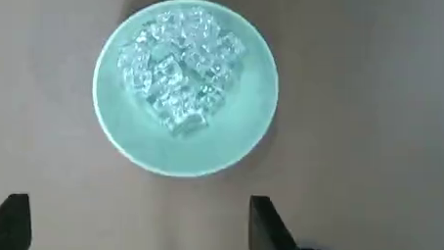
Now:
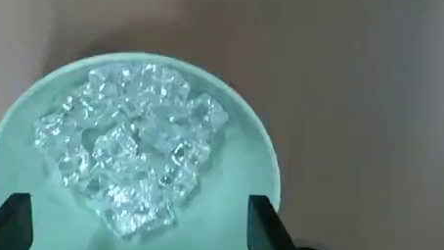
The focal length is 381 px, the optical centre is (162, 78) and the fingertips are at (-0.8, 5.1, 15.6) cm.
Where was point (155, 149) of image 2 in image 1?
[195, 71]
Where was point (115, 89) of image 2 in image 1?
[172, 27]
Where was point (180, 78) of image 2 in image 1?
[215, 21]
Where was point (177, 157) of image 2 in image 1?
[210, 77]
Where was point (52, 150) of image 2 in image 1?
[128, 70]
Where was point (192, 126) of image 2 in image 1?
[221, 55]
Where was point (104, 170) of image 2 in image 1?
[161, 85]
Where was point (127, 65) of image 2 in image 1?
[181, 10]
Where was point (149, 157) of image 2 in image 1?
[191, 77]
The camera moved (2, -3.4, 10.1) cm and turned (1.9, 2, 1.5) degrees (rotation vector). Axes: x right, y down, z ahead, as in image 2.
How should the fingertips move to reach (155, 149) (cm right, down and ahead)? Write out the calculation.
In image 1: (195, 71)
Lens distortion: small
Corrected for the turn = (195, 71) rotated by (-1.9, -2, -1.5) degrees = (182, 83)
Disparity in y = 83 - 149 = -66 px
Pixels from centre = 83 - 78 = 5 px
Depth = (focal length * move down - pixels from centre * move ahead) / disparity = (381 * (-3.4) - 5 * 10.1) / (-66) = (-1295.4 - 50.5) / (-66) = -1345.9 / (-66) = 20.4 cm
Right of the camera = (x - centre x) * depth / focal length = (155 - 162) * 20.4 / 381 = -0.4 cm
Down from the camera = (y - centre y) * depth / focal length = (149 - 78) * 20.4 / 381 = 3.8 cm
From the fingertips = (right, down, depth) - fingertips = (-0.4, 3.8, 20.4) - (-0.8, 5.1, 15.6) = (0.4, -1.3, 4.8) cm
Between the fingers? no
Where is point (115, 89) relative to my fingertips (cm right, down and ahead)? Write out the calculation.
In image 1: (172, 27)
Lens distortion: small
Corrected for the turn = (172, 27) rotated by (-1.9, -2, -1.5) degrees = (158, 40)
Disparity in y = 40 - 89 = -49 px
Pixels from centre = 40 - 78 = -38 px
Depth = (focal length * move down - pixels from centre * move ahead) / disparity = (381 * (-3.4) - (-38) * 10.1) / (-49) = (-1295.4 - (-383.8)) / (-49) = -911.6 / (-49) = 18.6 cm
Right of the camera = (x - centre x) * depth / focal length = (115 - 162) * 18.6 / 381 = -2.3 cm
Down from the camera = (y - centre y) * depth / focal length = (89 - 78) * 18.6 / 381 = 0.5 cm
From the fingertips = (right, down, depth) - fingertips = (-2.3, 0.5, 18.6) - (-0.8, 5.1, 15.6) = (-1.5, -4.6, 3.0) cm
Between the fingers? no
